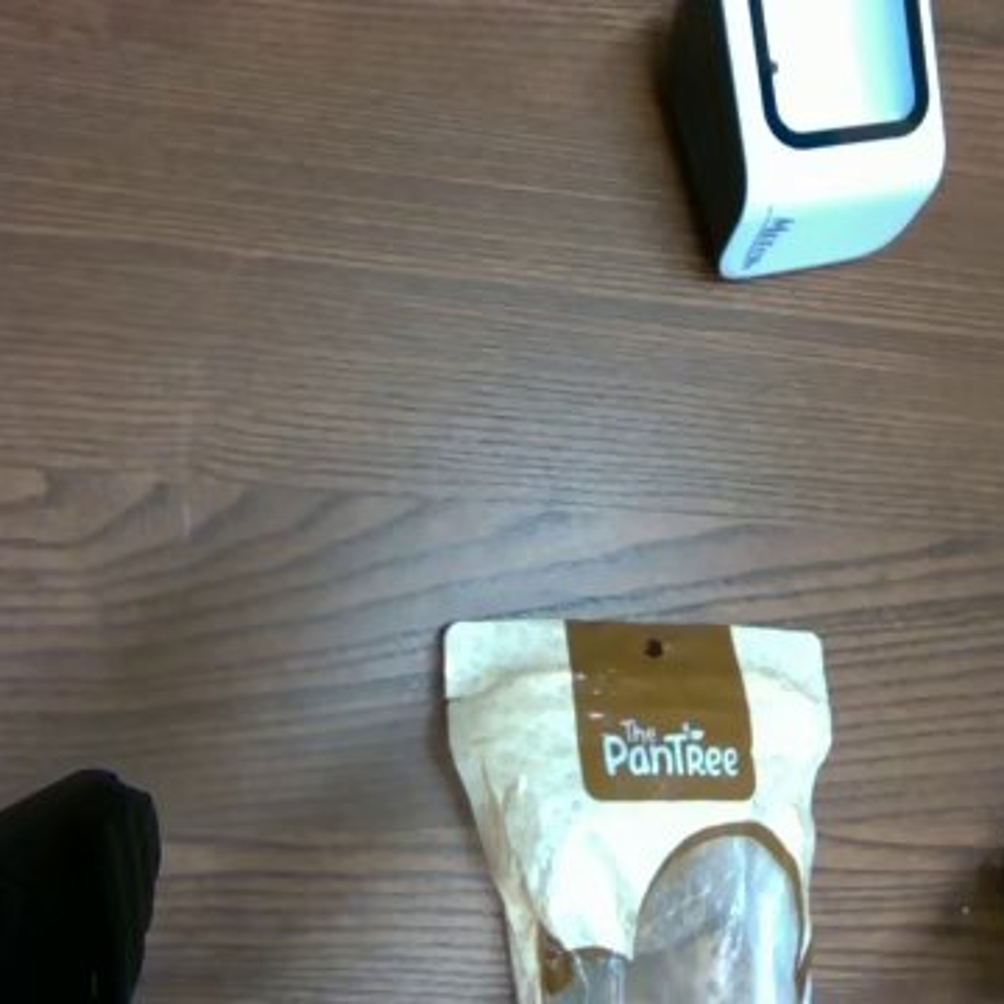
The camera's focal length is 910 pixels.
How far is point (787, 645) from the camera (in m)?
0.360
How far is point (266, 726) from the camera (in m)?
0.315
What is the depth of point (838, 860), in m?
0.356
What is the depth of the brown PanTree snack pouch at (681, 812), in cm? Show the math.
Real span ≈ 12.7 cm
Opposite edges: (475, 812), (810, 812)
Apparent span = 810 - 475 = 335 px
Distance from the camera = focal length × real span / apparent span = 910 × 12.7 / 335 = 34.5 cm
